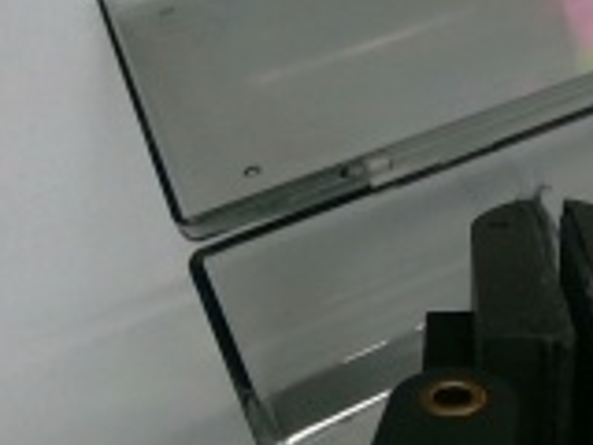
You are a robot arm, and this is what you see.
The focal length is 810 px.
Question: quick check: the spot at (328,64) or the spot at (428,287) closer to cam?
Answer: spot at (428,287)

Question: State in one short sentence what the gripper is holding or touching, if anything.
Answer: The gripper doesn't appear to be holding anything.

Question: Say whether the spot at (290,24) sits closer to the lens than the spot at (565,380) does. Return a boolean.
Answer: false

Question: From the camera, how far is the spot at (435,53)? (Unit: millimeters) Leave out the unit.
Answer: 213

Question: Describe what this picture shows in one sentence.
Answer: A clear plastic case or box with dark edges lies on a pale surface, with part of a dark gripper at the lower right.

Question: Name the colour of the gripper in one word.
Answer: Black

